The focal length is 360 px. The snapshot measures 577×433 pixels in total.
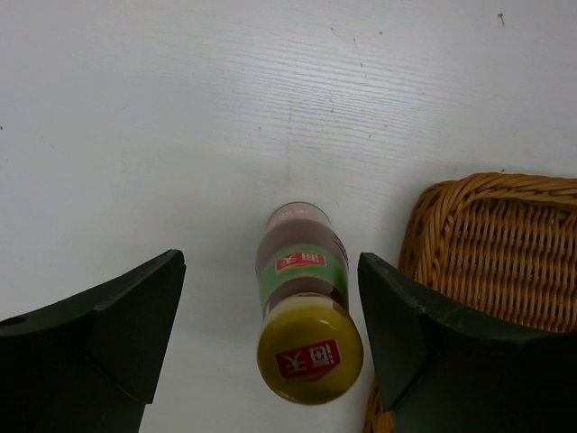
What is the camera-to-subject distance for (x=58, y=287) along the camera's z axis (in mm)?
306

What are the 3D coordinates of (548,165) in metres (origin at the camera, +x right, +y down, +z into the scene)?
(0.210, -0.043, 0.276)

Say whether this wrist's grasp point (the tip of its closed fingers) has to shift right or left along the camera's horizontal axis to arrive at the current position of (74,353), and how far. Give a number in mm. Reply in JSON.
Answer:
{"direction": "left", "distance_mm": 38}

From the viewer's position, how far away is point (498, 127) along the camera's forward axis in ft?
0.89

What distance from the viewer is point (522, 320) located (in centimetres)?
29.0

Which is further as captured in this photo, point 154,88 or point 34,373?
point 154,88

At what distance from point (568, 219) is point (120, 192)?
35.8 cm

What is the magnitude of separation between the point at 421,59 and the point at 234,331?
266 millimetres

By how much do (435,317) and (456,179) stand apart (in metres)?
0.23

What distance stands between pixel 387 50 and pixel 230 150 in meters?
0.14

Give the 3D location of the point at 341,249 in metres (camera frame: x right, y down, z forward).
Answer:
(0.032, 0.016, 0.190)

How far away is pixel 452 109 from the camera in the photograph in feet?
0.89

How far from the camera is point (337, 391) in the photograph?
4.27 inches

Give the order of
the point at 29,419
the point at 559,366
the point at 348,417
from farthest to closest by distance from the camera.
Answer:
the point at 348,417 → the point at 29,419 → the point at 559,366

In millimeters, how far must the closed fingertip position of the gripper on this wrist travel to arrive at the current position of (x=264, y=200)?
142

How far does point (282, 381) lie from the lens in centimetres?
10.8

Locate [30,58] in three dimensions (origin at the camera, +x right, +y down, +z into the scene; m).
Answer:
(-0.198, -0.127, 0.275)

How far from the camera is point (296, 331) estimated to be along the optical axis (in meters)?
0.10

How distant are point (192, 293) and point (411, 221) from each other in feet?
0.63

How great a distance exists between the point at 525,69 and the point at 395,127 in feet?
0.34

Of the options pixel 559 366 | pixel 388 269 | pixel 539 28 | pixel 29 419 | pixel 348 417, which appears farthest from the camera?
pixel 348 417

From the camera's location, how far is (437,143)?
276 mm

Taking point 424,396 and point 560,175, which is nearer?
point 424,396

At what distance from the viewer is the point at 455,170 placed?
279mm

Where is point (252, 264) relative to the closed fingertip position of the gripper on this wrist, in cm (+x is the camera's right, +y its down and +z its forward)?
(-1.9, 2.1, 14.7)

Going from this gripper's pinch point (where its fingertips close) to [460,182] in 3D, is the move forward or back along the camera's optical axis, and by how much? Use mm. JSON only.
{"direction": "forward", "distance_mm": 73}

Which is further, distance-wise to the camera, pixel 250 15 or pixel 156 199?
pixel 156 199
